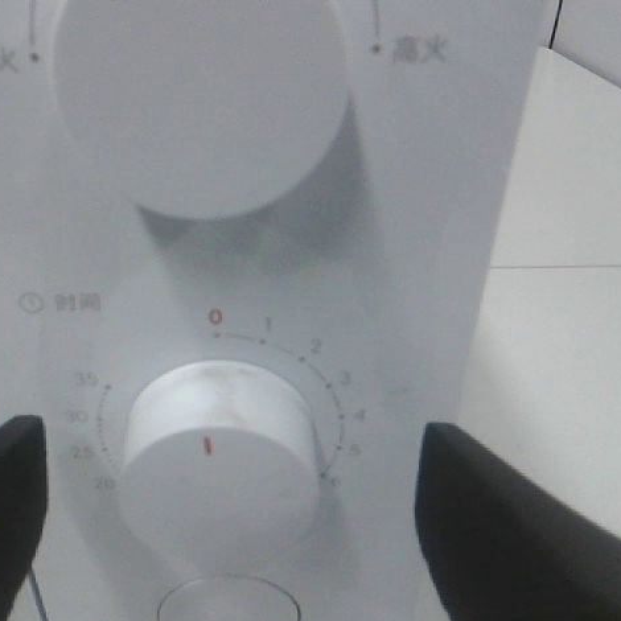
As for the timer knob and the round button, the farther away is the round button.
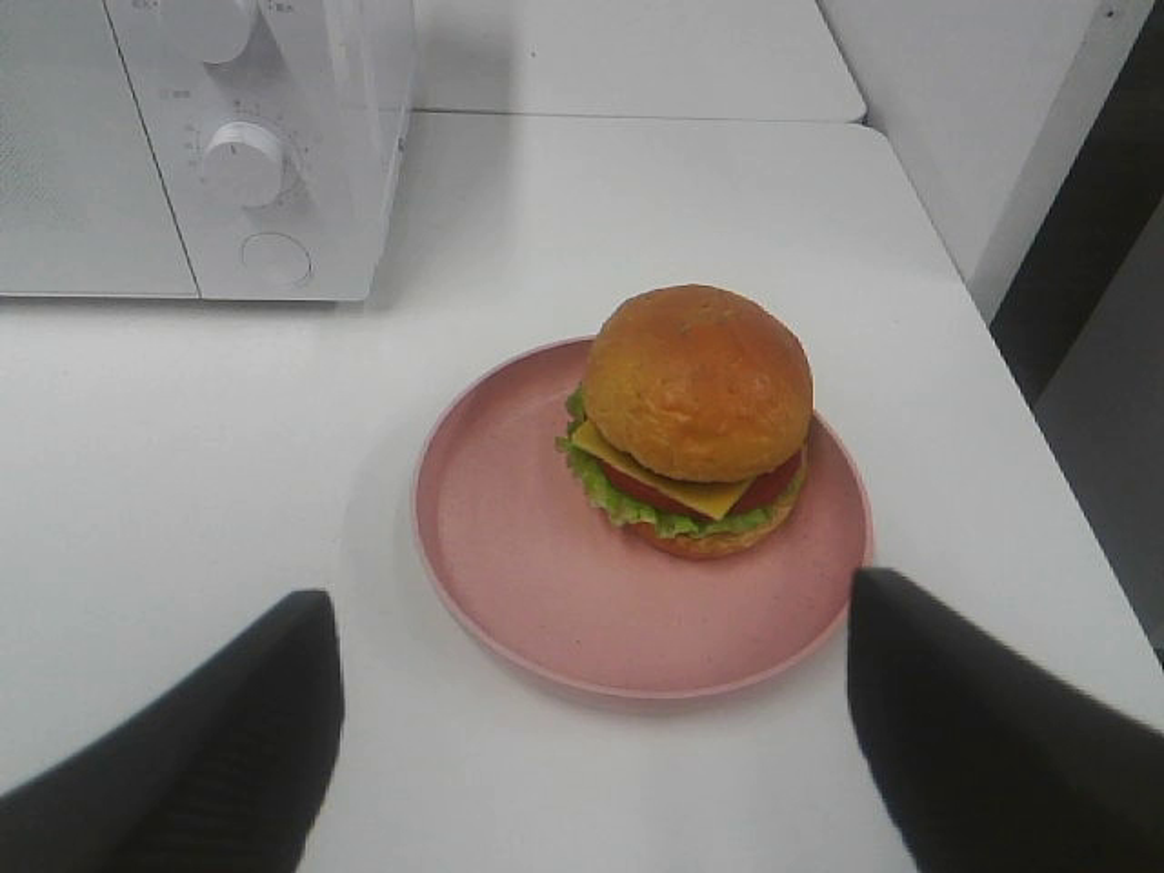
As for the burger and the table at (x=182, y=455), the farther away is the table.
